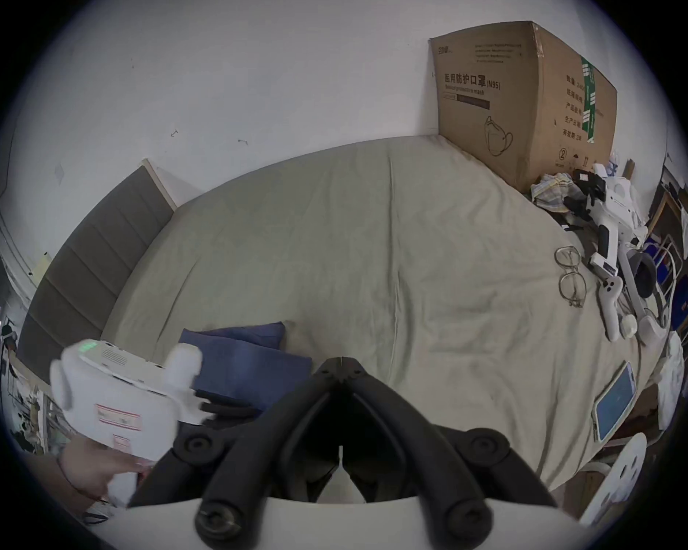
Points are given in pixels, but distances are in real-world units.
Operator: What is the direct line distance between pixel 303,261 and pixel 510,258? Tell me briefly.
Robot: About 15 inches, straight-line.
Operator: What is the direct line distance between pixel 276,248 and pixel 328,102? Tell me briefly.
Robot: About 29 inches, straight-line.
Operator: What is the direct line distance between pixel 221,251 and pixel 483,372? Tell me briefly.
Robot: About 23 inches, straight-line.
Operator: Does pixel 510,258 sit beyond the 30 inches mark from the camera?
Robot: no
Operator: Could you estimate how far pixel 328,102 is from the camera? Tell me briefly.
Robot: About 27 inches from the camera.
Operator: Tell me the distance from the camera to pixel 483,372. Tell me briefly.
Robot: Roughly 8 inches.
